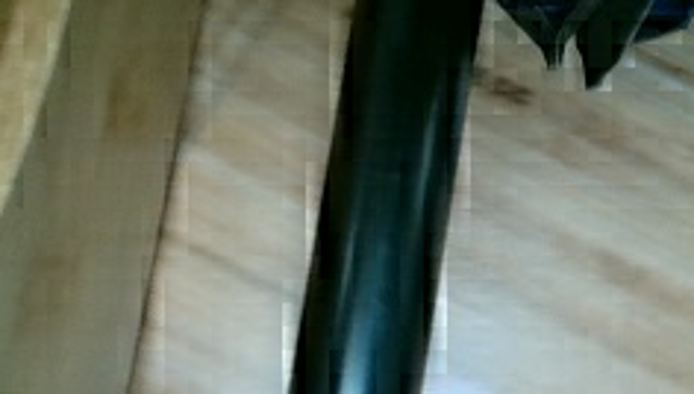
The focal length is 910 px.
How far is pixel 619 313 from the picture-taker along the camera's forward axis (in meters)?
0.213

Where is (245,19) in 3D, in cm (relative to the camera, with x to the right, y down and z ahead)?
(-2.4, -4.3, 22.2)

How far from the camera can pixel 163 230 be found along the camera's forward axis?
0.706 ft

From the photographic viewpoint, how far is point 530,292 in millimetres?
214

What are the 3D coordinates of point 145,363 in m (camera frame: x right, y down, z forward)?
(-0.046, 0.038, 0.210)

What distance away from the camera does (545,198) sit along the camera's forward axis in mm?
216

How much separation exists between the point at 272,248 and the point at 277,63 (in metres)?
0.045

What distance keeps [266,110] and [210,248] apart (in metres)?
0.035

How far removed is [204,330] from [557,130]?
96 millimetres

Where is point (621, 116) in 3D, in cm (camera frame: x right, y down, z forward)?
(6.7, -2.0, 21.9)

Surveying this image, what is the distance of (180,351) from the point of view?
0.211m

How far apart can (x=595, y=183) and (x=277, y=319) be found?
8.3 centimetres

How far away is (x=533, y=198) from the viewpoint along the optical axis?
0.710ft

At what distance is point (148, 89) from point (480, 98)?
7.9 cm

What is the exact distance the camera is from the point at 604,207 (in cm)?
21.6

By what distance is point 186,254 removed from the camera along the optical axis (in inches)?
8.44

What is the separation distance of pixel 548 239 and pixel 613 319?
24mm

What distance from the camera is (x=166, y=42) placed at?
0.645 feet
